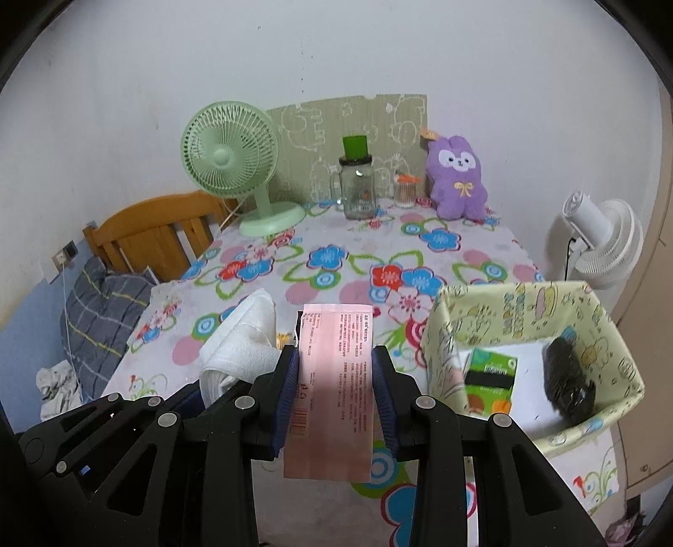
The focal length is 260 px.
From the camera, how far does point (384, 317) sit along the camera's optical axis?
1.105 feet

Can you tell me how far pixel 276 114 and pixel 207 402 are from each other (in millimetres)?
683

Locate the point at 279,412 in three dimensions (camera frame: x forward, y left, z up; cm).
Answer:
(8.0, 1.9, -4.2)

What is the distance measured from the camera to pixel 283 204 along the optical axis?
0.663 meters

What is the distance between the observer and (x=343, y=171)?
51.4cm

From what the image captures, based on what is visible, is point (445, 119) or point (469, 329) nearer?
point (469, 329)

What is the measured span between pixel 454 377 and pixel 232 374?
0.445ft

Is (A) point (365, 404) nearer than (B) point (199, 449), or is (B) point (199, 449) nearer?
(B) point (199, 449)

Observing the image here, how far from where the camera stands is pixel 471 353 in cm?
24.1

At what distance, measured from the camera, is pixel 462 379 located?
0.149 meters

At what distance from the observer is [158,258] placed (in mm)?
877

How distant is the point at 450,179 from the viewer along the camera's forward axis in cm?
49.3

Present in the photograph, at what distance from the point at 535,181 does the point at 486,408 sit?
70.9 cm

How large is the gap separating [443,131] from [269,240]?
1.677 feet

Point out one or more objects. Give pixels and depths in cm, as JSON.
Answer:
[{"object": "pale yellow fabric box", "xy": [496, 302], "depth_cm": 21.3}, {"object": "flat pink packet", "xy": [335, 378], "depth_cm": 11.7}]

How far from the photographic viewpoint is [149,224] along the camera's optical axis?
77.3 cm

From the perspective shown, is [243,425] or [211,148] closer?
[243,425]

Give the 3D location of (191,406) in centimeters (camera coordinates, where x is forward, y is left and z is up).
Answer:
(9.8, 6.7, -5.5)
